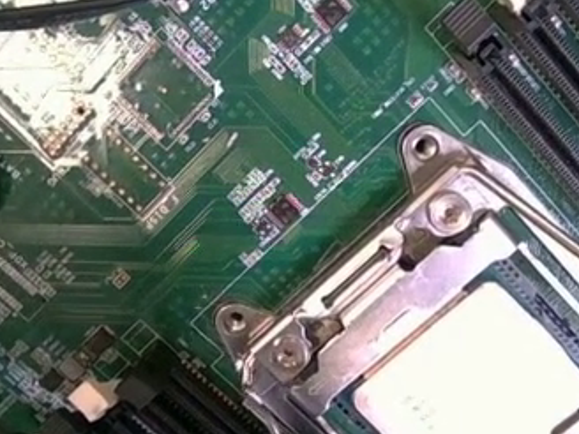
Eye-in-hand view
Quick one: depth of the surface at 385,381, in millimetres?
152 mm
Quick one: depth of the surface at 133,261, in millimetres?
155 mm
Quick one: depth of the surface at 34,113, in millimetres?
147 mm
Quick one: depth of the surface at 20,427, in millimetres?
165 mm
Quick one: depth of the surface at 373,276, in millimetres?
148 mm
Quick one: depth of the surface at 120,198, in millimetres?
151 mm
